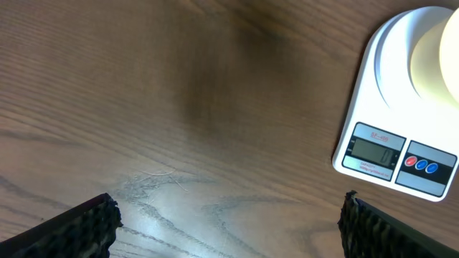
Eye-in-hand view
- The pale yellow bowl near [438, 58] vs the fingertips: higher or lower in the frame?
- higher
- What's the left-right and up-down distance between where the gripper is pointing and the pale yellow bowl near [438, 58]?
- 19.1 centimetres right; 3.8 centimetres up
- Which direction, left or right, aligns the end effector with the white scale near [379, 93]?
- right
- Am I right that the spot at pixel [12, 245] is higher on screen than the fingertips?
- no
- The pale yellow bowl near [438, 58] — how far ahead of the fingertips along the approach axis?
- 14.9 centimetres
